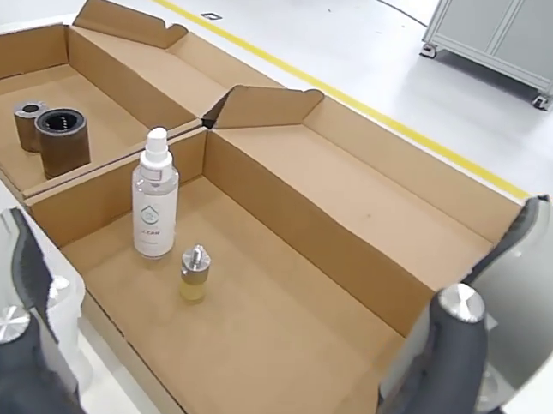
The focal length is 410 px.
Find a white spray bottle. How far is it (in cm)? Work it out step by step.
Location: (156, 200)
Edges: (132, 193), (177, 193)
Size in pixels = 177 - 132 = 45 px
Actual size ~ 3.8 cm
Depth = focal length * actual size / size in pixels = 410 * 3.8 / 45 = 34.6 cm
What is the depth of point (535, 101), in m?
2.413
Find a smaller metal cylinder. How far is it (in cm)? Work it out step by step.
Location: (25, 124)
Edges: (24, 150), (29, 102)
Size in pixels = sqrt((29 - 24)**2 + (150 - 102)**2) = 48 px
Actual size ~ 5.6 cm
Depth = focal length * actual size / size in pixels = 410 * 5.6 / 48 = 47.8 cm
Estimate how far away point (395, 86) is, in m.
2.261
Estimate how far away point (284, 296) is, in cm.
39.8
